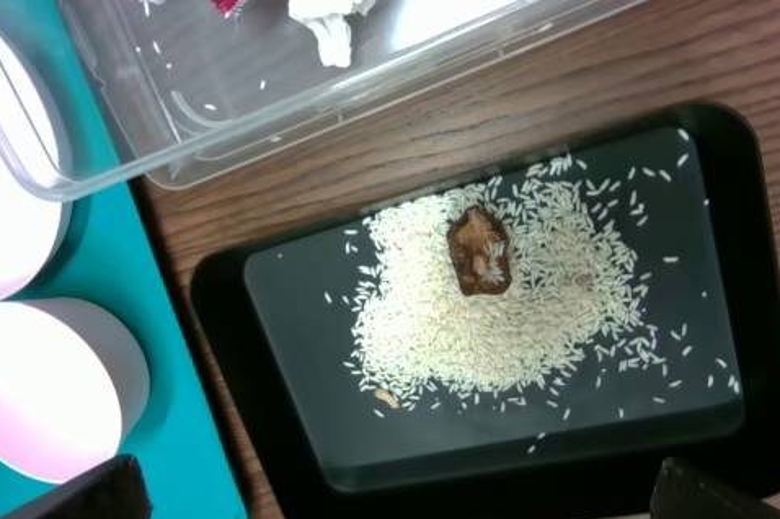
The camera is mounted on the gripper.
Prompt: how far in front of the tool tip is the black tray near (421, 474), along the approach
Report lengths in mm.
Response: Around 180 millimeters to go.

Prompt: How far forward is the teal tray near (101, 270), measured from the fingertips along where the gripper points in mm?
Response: 236 millimeters from the fingertips.

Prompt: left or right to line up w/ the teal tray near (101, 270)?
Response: left

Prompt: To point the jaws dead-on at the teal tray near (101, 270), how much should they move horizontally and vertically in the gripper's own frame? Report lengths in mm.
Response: To center the teal tray near (101, 270) on the tool axis, the gripper moves 188 millimeters to the left and 55 millimeters down.

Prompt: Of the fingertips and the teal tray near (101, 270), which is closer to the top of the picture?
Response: The teal tray near (101, 270) is closer to the top edge than the fingertips.

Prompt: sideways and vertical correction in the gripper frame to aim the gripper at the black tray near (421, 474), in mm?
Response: Move the gripper 14 millimeters to the right and 168 millimeters down.

